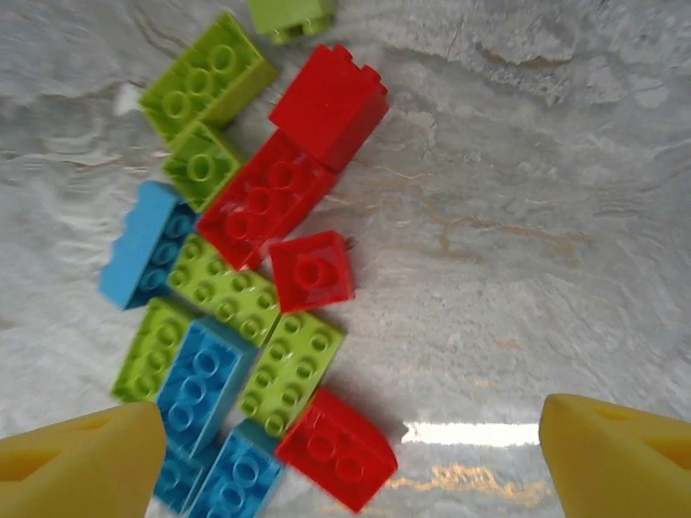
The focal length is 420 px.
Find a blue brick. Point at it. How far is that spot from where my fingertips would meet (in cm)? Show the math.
Where the fingertips would meet: at (351, 419), depth ~ 9.3 cm
Blue brick: at (159, 221), depth ~ 19.8 cm
Forward = object depth - fingertip depth = 19.8 - 9.3 = 10.5 cm
Right of the fingertips ~ -9.0 cm
Down from the fingertips ~ -5.3 cm
Distance = sqrt(forward**2 + right**2 + down**2) = sqrt(10.5**2 + (-9.0)**2 + (-5.3)**2) = 14.8 cm
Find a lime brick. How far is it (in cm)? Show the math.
Location: (303, 344)
Edges: (260, 357), (314, 388)
Span in the image = sqrt((314 - 260)**2 + (388 - 357)**2) = 62 px
Real span ~ 3.1 cm
Depth = focal length * real span / span in the image = 420 * 3.1 / 62 = 21.0 cm
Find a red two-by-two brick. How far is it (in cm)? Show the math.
Location: (332, 445)
Edges: (298, 420), (384, 482)
Span in the image = sqrt((384 - 298)**2 + (482 - 420)**2) = 106 px
Real span ~ 4.7 cm
Depth = focal length * real span / span in the image = 420 * 4.7 / 106 = 18.6 cm
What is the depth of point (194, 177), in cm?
20.3
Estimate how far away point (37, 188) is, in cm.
25.8
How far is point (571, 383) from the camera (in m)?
0.182
